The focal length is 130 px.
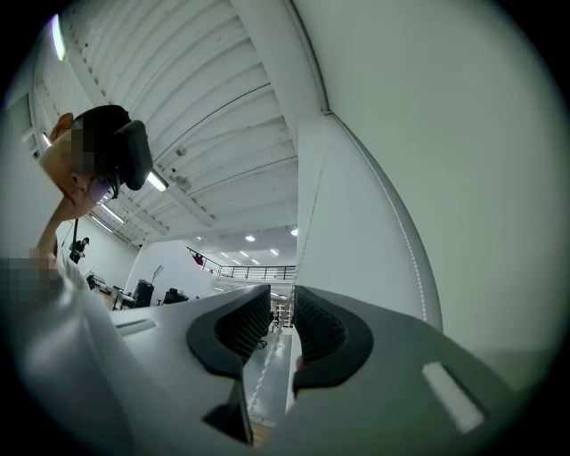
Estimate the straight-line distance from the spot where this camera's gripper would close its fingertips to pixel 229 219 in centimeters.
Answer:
220.4

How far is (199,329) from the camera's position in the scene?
0.048m

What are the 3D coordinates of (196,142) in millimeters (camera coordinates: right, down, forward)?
(-949, -862, 1165)

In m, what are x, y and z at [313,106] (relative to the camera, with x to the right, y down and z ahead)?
(0.180, -0.737, 0.682)

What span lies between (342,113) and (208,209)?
227.0 centimetres

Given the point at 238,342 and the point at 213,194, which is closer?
the point at 238,342

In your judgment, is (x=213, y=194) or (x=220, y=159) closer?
(x=220, y=159)

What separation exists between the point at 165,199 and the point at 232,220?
1381 millimetres

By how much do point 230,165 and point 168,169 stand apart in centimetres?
95.7

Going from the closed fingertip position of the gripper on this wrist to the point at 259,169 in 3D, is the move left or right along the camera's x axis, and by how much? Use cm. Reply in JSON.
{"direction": "left", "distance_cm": 27.1}

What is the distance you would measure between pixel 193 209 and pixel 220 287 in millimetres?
5373

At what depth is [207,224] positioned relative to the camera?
2198 millimetres

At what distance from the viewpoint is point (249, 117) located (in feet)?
3.204

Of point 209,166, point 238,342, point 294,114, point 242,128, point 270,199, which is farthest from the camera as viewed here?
point 270,199

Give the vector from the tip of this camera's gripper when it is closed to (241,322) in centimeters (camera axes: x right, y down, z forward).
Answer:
(-2.0, 1.1, -3.5)

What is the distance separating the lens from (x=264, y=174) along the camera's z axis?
1.479 m

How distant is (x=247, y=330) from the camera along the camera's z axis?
7.6cm

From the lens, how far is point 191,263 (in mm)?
4566

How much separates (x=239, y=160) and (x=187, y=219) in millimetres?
1955

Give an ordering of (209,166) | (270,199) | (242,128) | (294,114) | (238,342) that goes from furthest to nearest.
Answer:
(270,199), (209,166), (242,128), (294,114), (238,342)

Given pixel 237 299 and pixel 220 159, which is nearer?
pixel 237 299

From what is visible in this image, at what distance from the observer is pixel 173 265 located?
12.662 feet

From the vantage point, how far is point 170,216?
241.5 cm

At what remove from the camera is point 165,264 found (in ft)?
11.844

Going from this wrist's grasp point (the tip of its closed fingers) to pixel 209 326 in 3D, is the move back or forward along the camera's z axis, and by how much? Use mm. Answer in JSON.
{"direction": "back", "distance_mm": 54}

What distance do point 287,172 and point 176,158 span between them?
54.70 inches

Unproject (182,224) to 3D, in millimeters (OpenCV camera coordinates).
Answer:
(-2240, 43, 2522)
